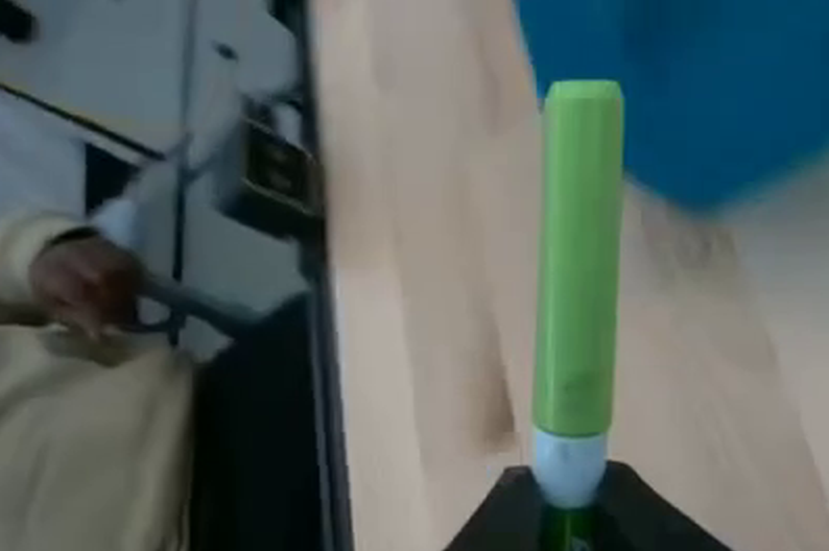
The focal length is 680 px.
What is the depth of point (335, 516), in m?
0.305
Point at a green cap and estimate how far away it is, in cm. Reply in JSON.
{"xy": [581, 178], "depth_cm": 8.1}
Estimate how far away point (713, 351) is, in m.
0.208
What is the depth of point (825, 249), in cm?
19.3
